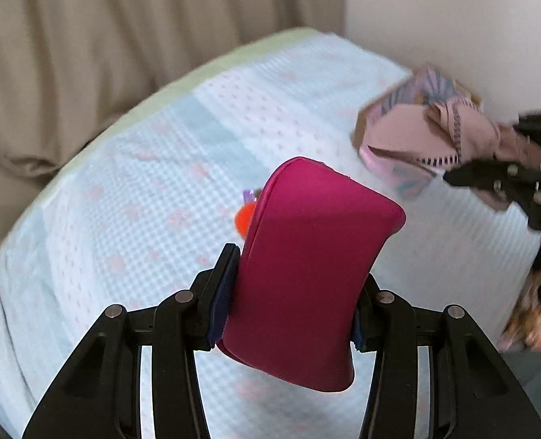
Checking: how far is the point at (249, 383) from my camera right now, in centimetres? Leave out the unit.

32

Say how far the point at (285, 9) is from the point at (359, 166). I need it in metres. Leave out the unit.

0.71

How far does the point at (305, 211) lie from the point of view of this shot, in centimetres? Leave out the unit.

10

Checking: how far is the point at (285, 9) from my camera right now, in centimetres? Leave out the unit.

66

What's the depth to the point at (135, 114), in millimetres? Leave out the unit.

589

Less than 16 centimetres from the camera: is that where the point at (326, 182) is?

yes

